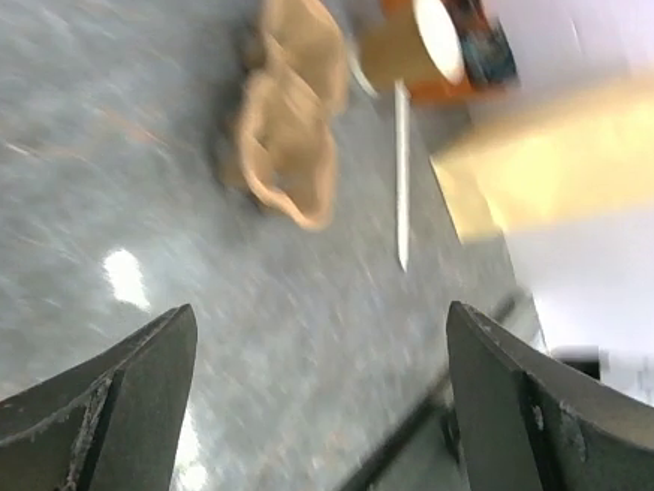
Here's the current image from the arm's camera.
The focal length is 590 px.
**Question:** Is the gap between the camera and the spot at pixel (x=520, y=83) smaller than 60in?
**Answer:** Yes.

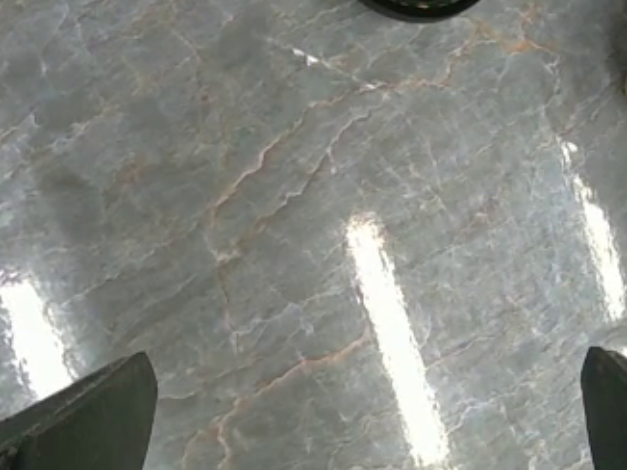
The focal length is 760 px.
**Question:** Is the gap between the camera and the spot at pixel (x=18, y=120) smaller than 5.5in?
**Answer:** No.

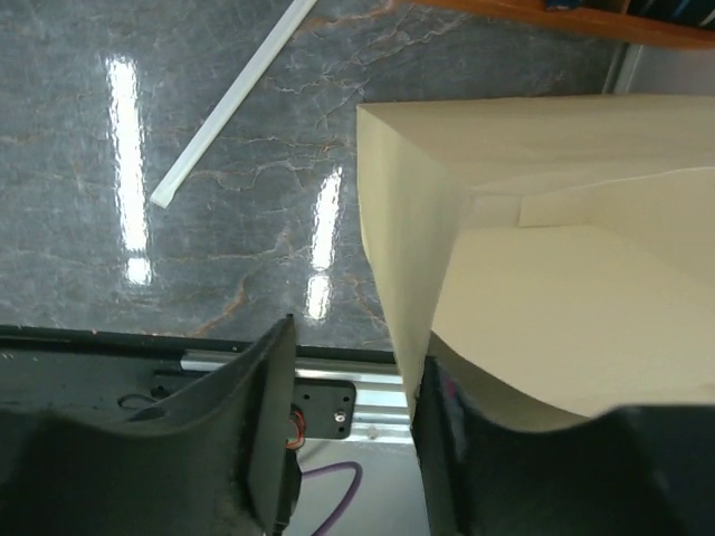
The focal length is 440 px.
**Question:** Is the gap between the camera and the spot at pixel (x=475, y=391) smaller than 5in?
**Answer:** Yes.

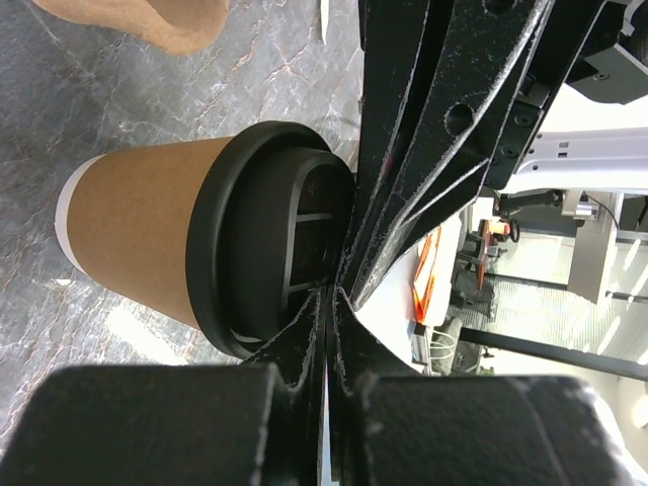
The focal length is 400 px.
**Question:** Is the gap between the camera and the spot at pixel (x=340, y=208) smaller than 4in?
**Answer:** No.

